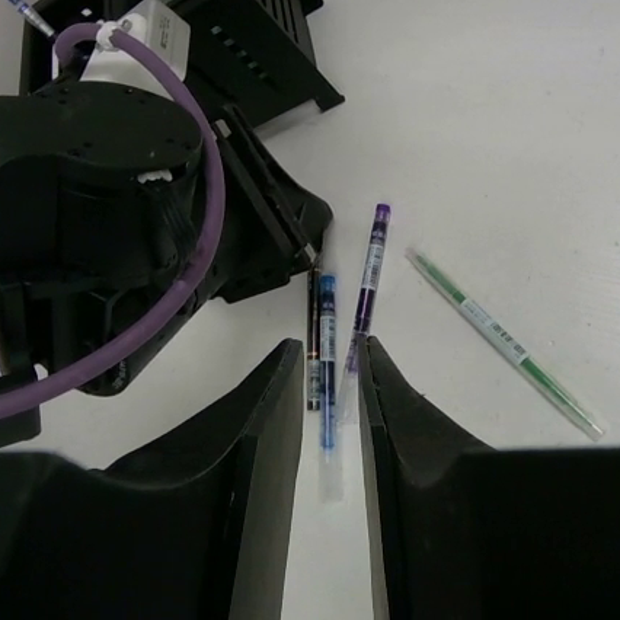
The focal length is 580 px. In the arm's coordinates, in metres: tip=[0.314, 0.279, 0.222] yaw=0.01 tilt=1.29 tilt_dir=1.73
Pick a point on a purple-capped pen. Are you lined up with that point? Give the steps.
Purple-capped pen: pixel (371, 264)
Where the gripper would land, going straight down: (511, 430)
Error right in the image ≈ -0.076 m
Error up in the image ≈ 0.110 m
Image right, in the arm's axes = (cos(yaw), sin(yaw)) = (cos(0.01), sin(0.01)) = (1.000, 0.010)
Image up, in the arm's axes = (-sin(yaw), cos(yaw)) = (-0.010, 1.000)
Move = error right × image right + error up × image up = -0.076 × (1.000, 0.010) + 0.110 × (-0.010, 1.000) = (-0.077, 0.109) m
Goal = tip + move = (0.314, 0.279) + (-0.077, 0.109) = (0.237, 0.388) m
Length of the move = √((-0.077)² + 0.109²) = 0.133 m
Lined up (within 0.02 m)? 0.133 ≥ 0.02, so no
